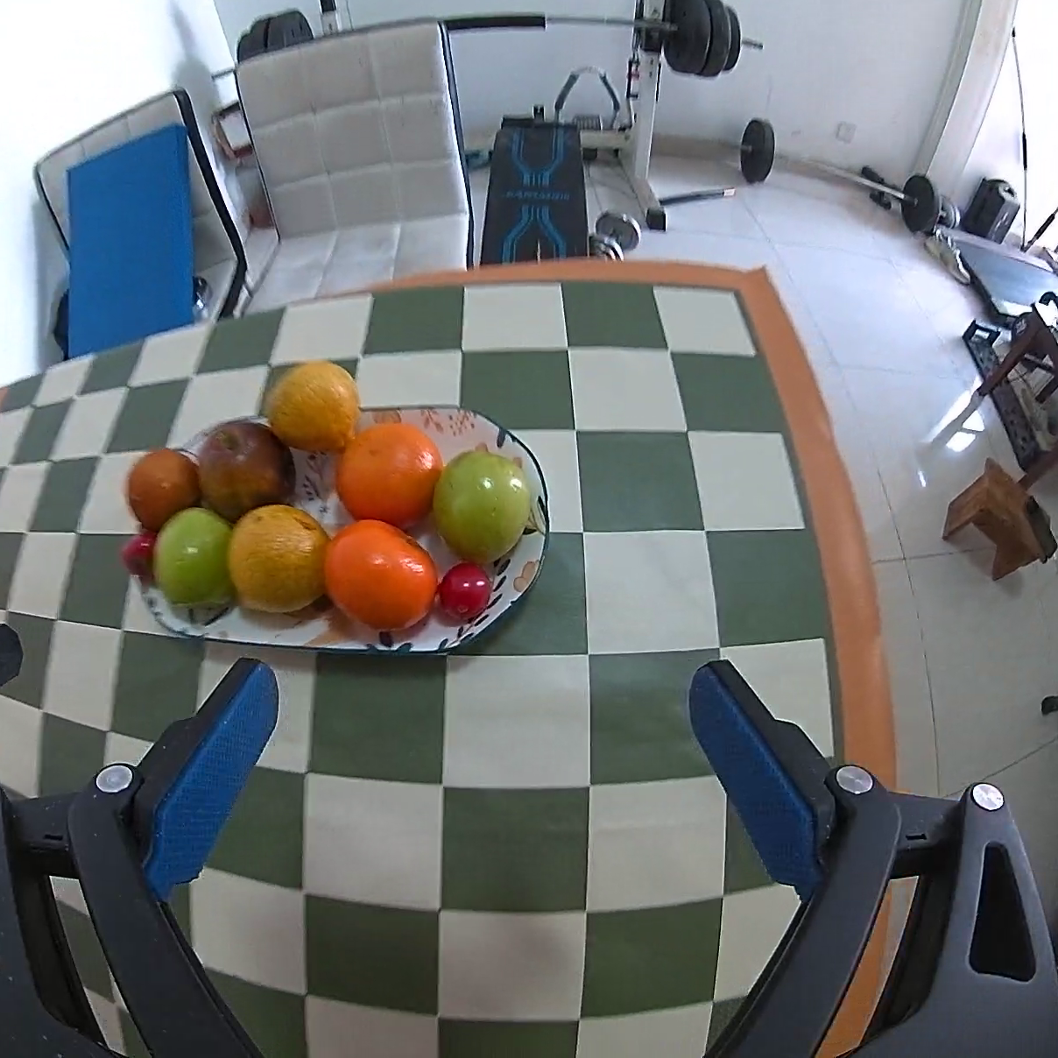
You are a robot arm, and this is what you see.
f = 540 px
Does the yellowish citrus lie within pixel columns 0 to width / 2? yes
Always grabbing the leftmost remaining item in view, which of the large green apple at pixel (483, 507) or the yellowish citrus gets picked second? the large green apple
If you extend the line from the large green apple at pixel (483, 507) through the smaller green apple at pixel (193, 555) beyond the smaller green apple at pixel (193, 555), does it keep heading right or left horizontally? left
